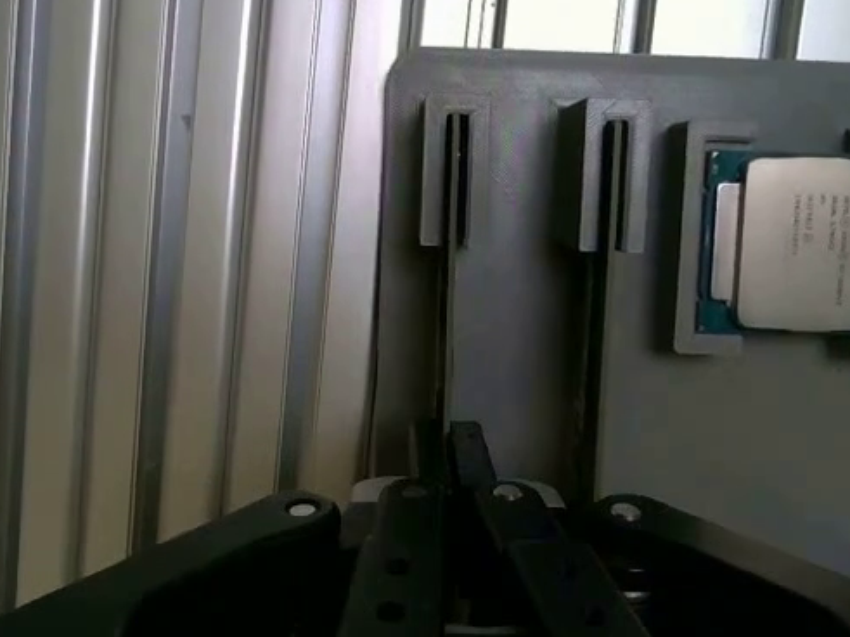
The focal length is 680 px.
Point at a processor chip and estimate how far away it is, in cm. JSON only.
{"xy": [816, 263], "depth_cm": 16.5}
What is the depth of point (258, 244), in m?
0.185
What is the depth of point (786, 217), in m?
0.164
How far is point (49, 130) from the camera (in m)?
0.184
